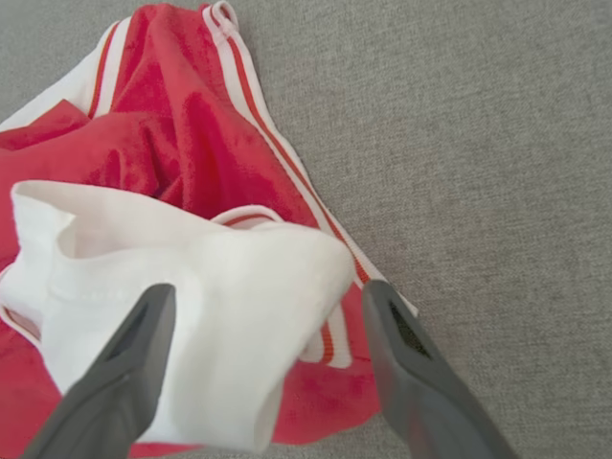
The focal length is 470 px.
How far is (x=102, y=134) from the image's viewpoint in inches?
7.20

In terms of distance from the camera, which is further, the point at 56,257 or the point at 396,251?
the point at 396,251

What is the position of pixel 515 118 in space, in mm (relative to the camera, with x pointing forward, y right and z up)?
(163, 69, 36)

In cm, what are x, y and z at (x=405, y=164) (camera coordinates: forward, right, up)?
(17.2, 3.5, 2.3)

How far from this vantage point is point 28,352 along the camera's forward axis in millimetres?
191

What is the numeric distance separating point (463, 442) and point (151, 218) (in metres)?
0.108

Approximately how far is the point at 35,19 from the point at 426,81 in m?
0.281

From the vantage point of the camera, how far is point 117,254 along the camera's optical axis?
0.128 metres

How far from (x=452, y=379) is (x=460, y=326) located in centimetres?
7.6

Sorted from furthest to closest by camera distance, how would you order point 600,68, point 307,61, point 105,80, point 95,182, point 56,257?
point 105,80, point 307,61, point 95,182, point 600,68, point 56,257

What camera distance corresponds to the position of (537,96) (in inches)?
6.39

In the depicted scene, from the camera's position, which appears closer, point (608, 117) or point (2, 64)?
point (608, 117)

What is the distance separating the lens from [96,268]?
13.0 cm

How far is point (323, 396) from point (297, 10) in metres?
0.166

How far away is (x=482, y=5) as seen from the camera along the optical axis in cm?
18.1

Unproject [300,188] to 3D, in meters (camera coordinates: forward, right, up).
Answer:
(0.172, -0.002, 0.015)

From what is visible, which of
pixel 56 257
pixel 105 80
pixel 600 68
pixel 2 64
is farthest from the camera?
pixel 2 64

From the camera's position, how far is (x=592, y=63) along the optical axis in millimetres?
159

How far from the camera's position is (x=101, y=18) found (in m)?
0.282

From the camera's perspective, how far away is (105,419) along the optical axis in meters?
0.071

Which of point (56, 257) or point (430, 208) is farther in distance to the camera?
point (430, 208)

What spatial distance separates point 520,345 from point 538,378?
1.1 cm

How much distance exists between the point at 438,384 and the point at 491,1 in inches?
6.10
